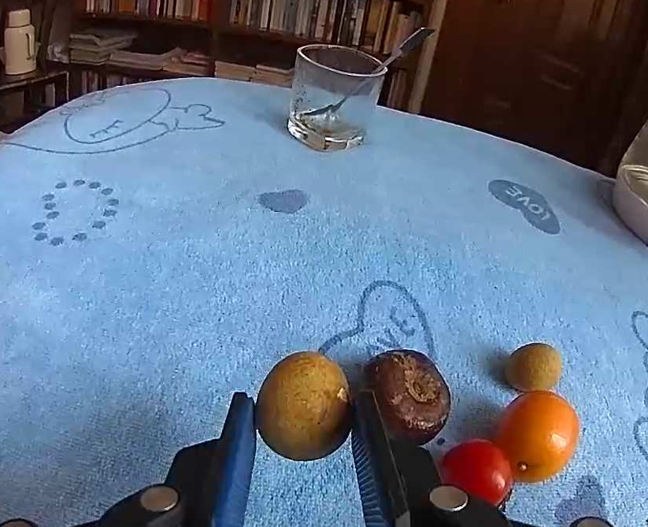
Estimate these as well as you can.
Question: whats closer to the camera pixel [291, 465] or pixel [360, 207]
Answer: Pixel [291, 465].

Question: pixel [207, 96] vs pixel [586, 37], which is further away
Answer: Pixel [586, 37].

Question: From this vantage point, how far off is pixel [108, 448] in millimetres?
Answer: Around 156 millimetres.

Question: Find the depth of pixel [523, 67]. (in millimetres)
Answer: Around 1753 millimetres.

